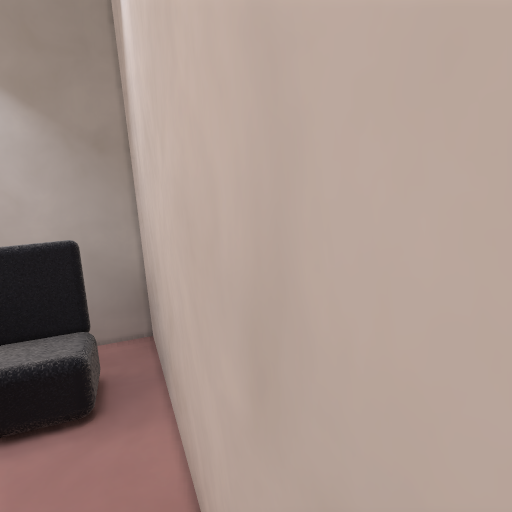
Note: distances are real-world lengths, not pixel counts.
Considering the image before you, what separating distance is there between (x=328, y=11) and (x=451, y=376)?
152 mm

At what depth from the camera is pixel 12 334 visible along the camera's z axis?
168.0cm

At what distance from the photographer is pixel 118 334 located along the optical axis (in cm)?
240.6

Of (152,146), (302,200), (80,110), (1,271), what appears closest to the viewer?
(302,200)

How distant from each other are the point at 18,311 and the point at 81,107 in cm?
123.5

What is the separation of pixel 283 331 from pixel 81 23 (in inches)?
102.14

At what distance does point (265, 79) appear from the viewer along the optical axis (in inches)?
9.44

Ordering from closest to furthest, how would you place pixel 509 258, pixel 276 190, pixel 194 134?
pixel 509 258
pixel 276 190
pixel 194 134

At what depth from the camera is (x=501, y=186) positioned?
101mm

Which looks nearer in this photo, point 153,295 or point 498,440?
point 498,440

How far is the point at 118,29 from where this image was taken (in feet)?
6.136

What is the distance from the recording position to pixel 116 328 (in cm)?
240.0

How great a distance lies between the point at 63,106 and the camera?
2218 mm

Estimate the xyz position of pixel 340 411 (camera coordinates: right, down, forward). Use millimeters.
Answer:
(43, 80, 200)

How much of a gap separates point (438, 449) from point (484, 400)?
33 mm

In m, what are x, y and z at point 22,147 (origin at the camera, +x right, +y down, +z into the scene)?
(-1.301, -0.604, 2.168)

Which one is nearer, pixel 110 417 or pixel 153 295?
pixel 110 417

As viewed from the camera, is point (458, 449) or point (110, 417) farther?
point (110, 417)

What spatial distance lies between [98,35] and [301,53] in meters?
2.545

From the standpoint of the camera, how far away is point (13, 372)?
1.370 meters

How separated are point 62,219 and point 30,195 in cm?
20.8

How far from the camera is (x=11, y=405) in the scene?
135.5cm

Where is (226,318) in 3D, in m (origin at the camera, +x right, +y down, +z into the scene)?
(-0.032, 0.068, 0.424)
